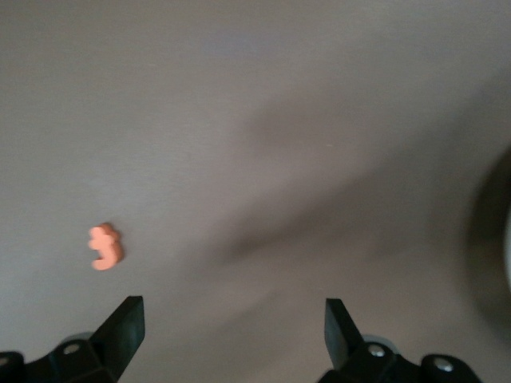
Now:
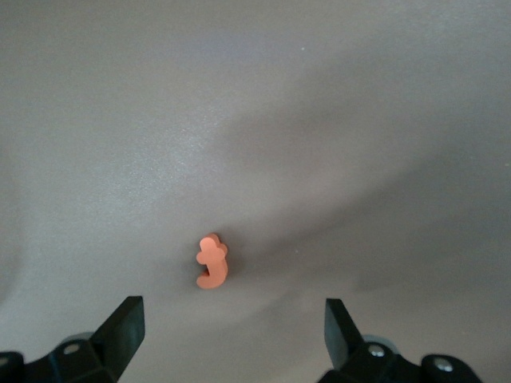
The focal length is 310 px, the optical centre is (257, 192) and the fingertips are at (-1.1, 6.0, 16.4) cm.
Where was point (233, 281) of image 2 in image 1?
[127, 262]
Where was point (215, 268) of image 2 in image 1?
[108, 252]
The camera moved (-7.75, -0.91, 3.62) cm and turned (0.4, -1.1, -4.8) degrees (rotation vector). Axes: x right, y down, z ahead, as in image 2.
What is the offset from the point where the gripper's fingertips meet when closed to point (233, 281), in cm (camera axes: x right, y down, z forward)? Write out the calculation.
Same point in image 1: (127, 262)
Lens distortion: small
Without the rotation = (127, 262) rotated by (-0.4, 1.1, 4.8) degrees = (128, 253)
Disparity in x = 128 − 233 = -105 px
Pixels from centre = 128 − 257 = -129 px
Depth = (focal length × move right − pixels from centre × move ahead) / disparity = (310 × (-7.75) − (-129) × 3.62) / (-105) = (-2402.5 − (-466.98)) / (-105) = -1935.52 / (-105) = 18.4 cm
Right of the camera = (x − centre x) × depth / focal length = (233 − 257) × 18.4 / 310 = -1.4 cm
Down from the camera = (y − centre y) × depth / focal length = (281 − 192) × 18.4 / 310 = 5.3 cm
From the fingertips = (right, down, depth) − fingertips = (-1.4, 5.3, 18.4) − (-1.1, 6.0, 16.4) = (-0.3, -0.7, 2.0) cm
Between the fingers? no
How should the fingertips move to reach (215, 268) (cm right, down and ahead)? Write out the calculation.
Same point in image 1: (108, 252)
Lens distortion: small
Without the rotation = (108, 252) rotated by (-0.4, 1.1, 4.8) degrees = (111, 241)
Disparity in x = 111 − 215 = -104 px
Pixels from centre = 111 − 257 = -146 px
Depth = (focal length × move right − pixels from centre × move ahead) / disparity = (310 × (-7.75) − (-146) × 3.62) / (-104) = (-2402.5 − (-528.52)) / (-104) = -1873.98 / (-104) = 18.0 cm
Right of the camera = (x − centre x) × depth / focal length = (215 − 257) × 18.0 / 310 = -2.4 cm
Down from the camera = (y − centre y) × depth / focal length = (268 − 192) × 18.0 / 310 = 4.4 cm
From the fingertips = (right, down, depth) − fingertips = (-2.4, 4.4, 18.0) − (-1.1, 6.0, 16.4) = (-1.3, -1.6, 1.6) cm
Between the fingers? no
